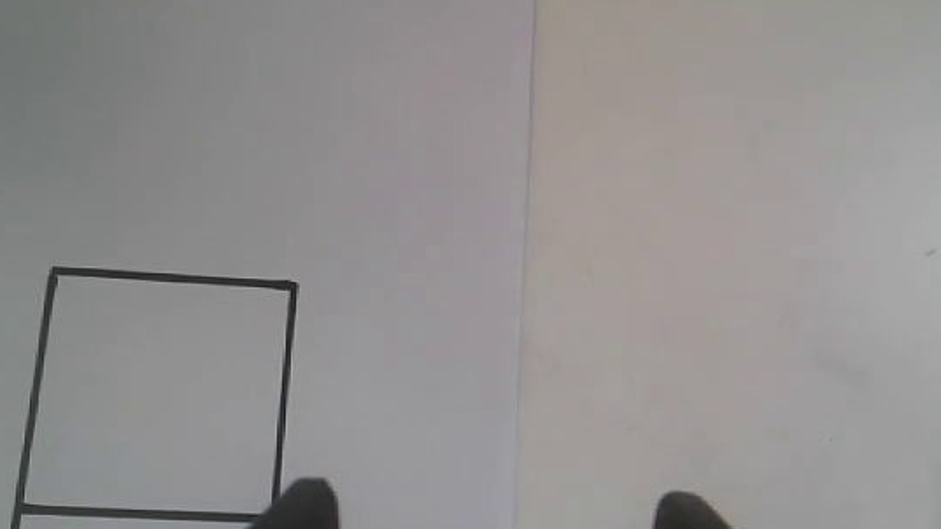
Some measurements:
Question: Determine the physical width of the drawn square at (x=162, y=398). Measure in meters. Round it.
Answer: roughly 0.09 m

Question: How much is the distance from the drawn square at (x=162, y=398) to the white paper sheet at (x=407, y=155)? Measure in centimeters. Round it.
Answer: My estimate is 13 cm.

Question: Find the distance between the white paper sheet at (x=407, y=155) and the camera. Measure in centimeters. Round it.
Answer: 33 cm or so.

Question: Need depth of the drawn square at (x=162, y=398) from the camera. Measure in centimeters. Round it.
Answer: About 30 cm.

